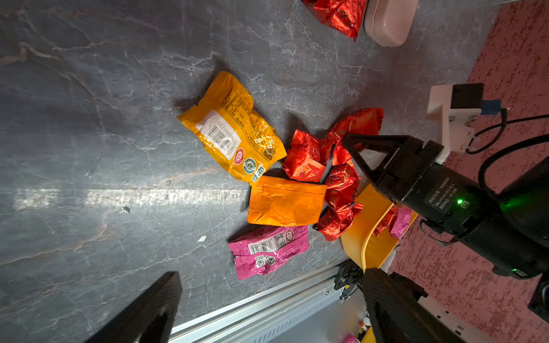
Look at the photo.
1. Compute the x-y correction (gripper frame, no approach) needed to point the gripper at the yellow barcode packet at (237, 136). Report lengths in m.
Left by 0.03 m / up by 0.04 m
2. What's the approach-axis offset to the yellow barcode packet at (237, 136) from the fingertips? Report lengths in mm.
About 94 mm
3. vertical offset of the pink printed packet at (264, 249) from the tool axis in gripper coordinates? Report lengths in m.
Down by 0.10 m
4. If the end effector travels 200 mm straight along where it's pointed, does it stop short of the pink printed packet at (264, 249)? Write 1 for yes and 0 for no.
0
